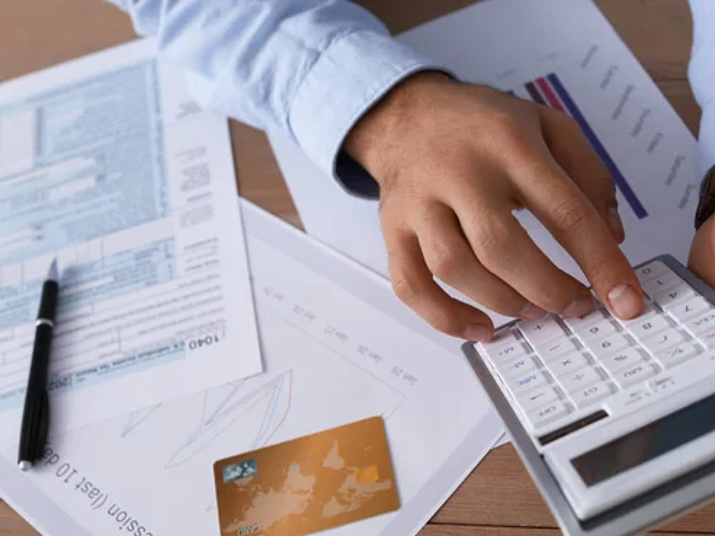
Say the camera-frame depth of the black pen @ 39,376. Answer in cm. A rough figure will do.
About 57 centimetres.

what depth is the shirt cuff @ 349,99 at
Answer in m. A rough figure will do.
About 0.59 metres.

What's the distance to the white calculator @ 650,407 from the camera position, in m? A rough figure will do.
About 0.45 metres.

